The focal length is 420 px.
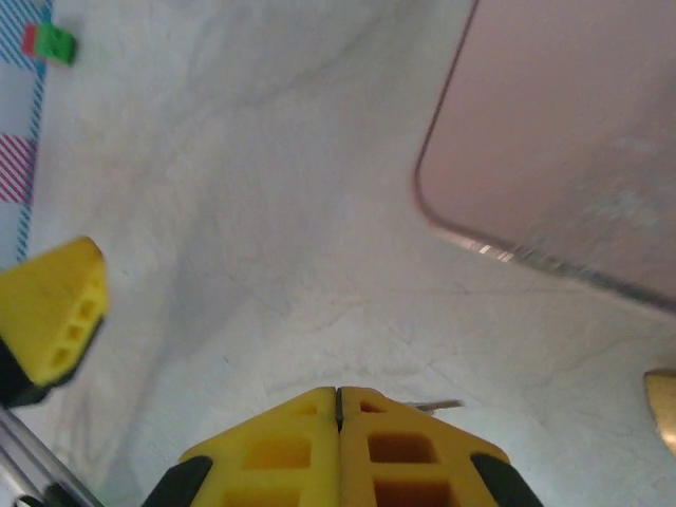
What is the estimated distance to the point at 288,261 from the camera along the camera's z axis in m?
0.256

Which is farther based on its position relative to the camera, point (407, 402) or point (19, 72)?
point (19, 72)

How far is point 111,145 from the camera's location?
0.391m

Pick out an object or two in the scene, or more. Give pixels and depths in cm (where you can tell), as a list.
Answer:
- pale table [264,211]: 27.0 cm
- padlock [663,407]
- key [438,405]: 19.7 cm

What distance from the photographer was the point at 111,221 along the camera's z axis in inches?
15.18

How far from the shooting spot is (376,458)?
73 mm

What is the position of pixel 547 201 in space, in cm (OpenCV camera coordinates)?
(5.0, -1.3, 9.6)

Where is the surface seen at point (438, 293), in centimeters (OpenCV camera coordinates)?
(5.1, 1.8, 20.0)

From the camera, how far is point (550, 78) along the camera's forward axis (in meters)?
0.097

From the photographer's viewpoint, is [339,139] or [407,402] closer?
[407,402]

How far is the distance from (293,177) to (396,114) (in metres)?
0.075

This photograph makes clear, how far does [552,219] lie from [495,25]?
5.2 cm

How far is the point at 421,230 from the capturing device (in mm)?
206

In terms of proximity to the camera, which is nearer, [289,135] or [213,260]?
[289,135]

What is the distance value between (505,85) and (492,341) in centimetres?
11.8

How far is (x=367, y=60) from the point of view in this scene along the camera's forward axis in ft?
0.751

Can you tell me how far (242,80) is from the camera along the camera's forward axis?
28.8cm

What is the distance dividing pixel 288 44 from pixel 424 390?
22.2cm
